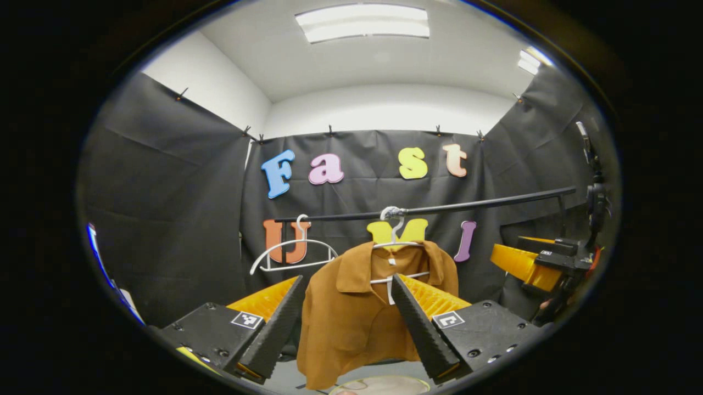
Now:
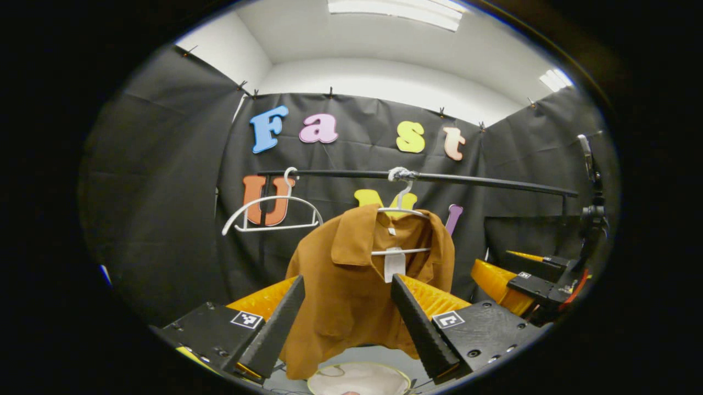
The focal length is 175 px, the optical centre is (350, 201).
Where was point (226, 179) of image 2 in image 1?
[247, 223]
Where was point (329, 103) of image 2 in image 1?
[331, 142]
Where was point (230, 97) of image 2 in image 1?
[237, 144]
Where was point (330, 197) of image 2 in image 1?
[345, 233]
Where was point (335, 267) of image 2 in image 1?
[342, 295]
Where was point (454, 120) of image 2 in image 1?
[452, 136]
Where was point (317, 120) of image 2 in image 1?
[323, 161]
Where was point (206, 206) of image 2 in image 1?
[231, 249]
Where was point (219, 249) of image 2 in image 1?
[248, 287]
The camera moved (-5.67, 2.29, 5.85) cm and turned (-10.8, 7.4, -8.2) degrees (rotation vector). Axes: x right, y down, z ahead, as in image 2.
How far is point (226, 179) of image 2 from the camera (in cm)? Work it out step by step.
In image 1: (247, 223)
Lens distortion: too large to triangulate
Estimated depth ~ 81.9 cm
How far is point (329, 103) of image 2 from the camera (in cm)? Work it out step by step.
In image 1: (331, 142)
Lens distortion: too large to triangulate
Estimated depth ~ 92.6 cm
